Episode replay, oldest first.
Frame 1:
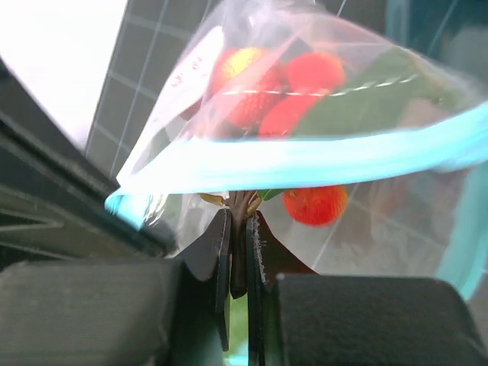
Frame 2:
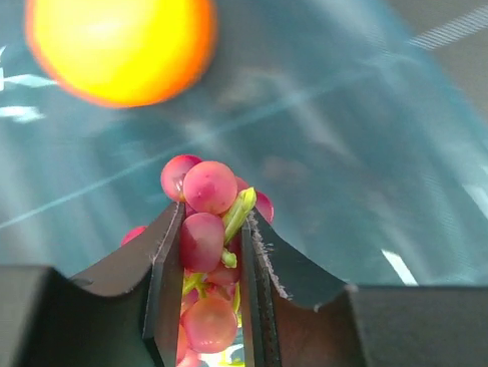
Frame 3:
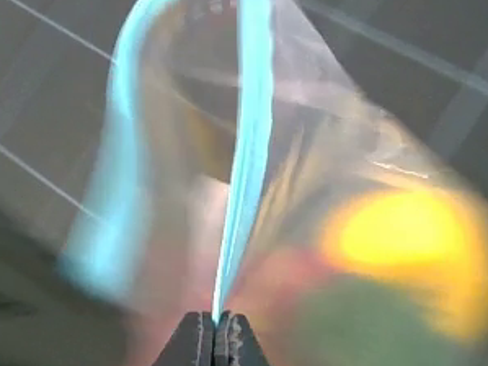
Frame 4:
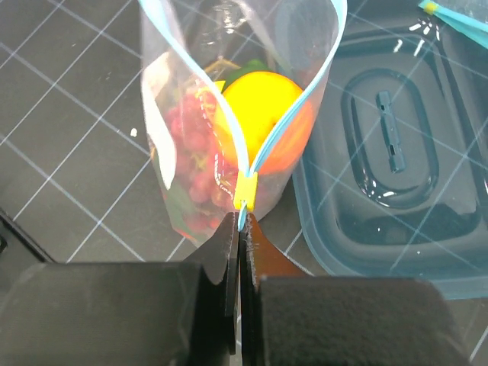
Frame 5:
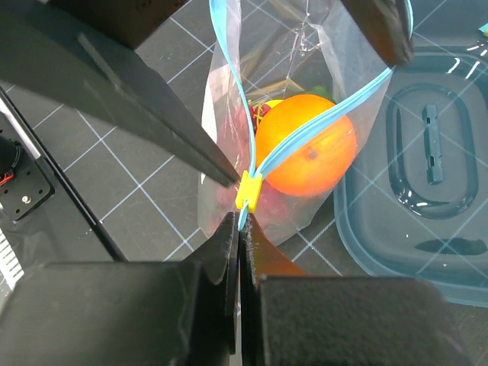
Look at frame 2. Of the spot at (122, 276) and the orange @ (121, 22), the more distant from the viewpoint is the orange @ (121, 22).
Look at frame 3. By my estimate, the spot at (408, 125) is 16.8 inches from the camera.
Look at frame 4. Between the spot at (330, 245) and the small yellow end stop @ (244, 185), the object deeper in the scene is the spot at (330, 245).
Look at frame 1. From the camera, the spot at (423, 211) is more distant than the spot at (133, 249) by 6.9 inches.
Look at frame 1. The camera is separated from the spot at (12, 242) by 4.3 inches.
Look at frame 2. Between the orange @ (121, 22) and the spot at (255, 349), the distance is 5.3 inches.
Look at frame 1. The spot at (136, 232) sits 3.9 inches from the camera.
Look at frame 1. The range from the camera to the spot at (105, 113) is 23.2 inches.
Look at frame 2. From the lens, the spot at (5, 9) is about 9.9 inches away.
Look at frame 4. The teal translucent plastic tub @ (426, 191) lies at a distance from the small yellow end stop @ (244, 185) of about 12.0 inches.
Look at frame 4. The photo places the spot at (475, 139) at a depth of 13.8 inches.
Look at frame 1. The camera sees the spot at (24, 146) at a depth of 3.3 inches.
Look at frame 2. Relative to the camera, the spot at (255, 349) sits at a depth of 3.6 inches.
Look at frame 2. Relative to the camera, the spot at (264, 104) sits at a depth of 8.3 inches.
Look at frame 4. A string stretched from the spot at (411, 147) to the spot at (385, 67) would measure 4.4 inches.
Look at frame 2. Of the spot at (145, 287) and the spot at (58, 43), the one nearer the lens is the spot at (145, 287).
